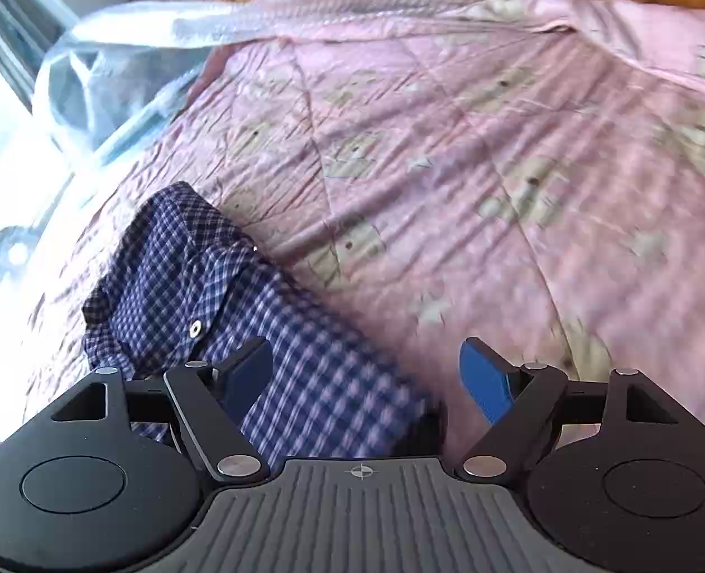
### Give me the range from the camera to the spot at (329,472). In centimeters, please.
6.1

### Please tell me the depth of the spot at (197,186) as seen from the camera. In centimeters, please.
54.8

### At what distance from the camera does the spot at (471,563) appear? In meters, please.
0.040

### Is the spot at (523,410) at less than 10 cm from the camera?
yes

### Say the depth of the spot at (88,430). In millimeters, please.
65

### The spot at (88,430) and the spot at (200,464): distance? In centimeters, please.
2.5

